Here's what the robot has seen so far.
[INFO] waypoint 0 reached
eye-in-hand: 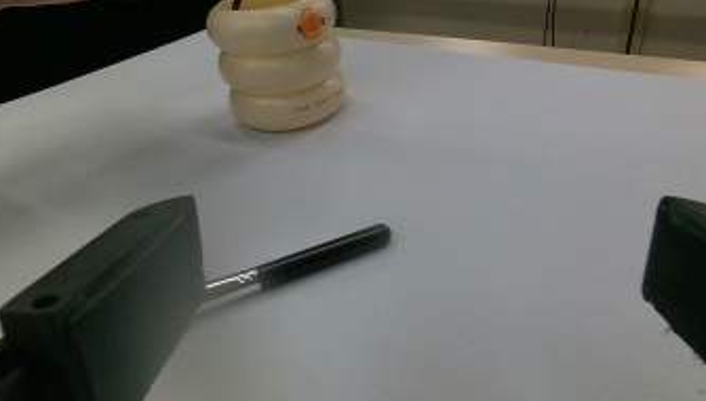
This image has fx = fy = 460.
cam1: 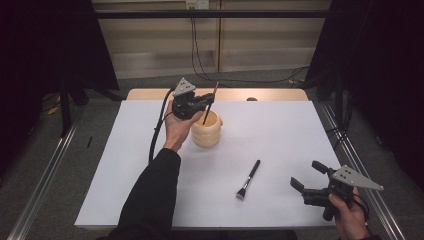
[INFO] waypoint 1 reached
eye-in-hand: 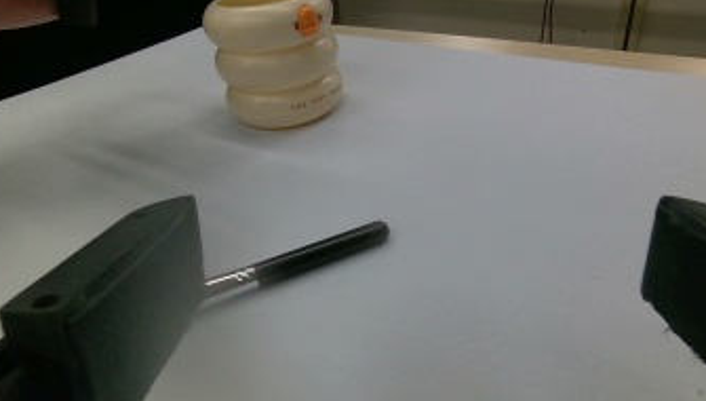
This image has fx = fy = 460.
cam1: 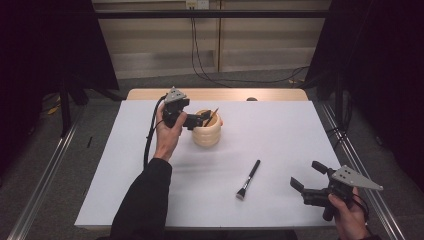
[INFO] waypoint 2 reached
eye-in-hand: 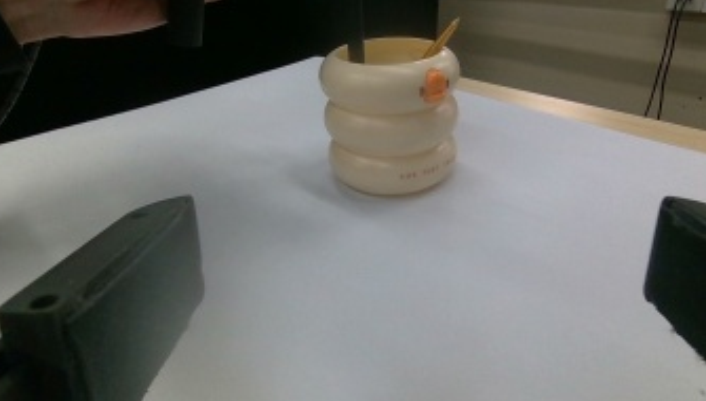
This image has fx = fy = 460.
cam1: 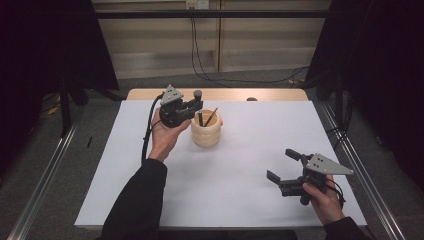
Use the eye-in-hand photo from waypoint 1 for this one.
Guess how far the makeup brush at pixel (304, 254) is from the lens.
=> 243 millimetres
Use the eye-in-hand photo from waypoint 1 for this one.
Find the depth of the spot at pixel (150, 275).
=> 72 millimetres
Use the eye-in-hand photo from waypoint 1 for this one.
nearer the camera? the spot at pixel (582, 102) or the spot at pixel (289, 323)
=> the spot at pixel (289, 323)
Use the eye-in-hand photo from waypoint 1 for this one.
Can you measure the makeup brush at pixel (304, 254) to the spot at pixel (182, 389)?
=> 81 millimetres
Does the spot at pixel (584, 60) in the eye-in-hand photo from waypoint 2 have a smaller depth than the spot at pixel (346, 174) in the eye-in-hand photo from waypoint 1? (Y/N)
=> N
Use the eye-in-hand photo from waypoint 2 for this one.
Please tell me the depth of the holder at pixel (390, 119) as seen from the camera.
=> 309 millimetres
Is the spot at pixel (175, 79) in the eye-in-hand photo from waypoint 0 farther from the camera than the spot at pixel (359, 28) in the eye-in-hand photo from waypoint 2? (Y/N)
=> Y
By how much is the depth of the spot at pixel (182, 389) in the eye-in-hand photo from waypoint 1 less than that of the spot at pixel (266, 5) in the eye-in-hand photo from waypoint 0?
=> 197 millimetres
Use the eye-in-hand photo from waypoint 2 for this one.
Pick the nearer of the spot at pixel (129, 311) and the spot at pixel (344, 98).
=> the spot at pixel (129, 311)
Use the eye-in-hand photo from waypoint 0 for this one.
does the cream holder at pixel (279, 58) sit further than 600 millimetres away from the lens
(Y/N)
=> N
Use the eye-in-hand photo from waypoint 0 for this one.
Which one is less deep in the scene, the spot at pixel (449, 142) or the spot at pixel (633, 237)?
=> the spot at pixel (633, 237)
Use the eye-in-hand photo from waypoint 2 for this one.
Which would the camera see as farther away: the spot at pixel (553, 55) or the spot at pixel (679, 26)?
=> the spot at pixel (553, 55)
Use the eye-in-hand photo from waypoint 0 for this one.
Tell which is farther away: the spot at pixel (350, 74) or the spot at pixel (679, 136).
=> the spot at pixel (350, 74)
